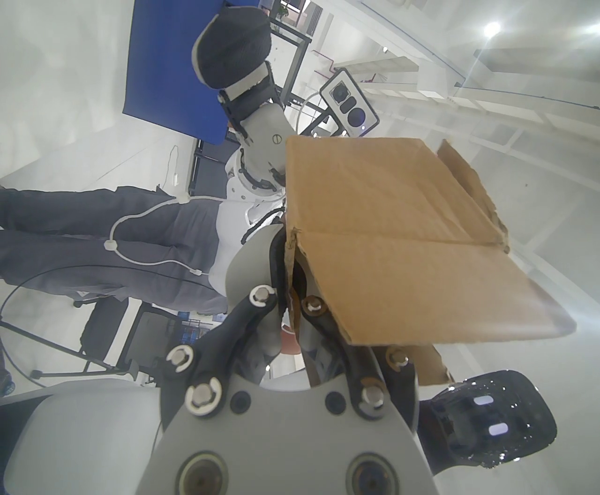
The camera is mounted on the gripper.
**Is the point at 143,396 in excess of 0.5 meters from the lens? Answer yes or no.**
no

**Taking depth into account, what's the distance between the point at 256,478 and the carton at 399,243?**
0.087 meters

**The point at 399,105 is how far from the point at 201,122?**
6.907 meters

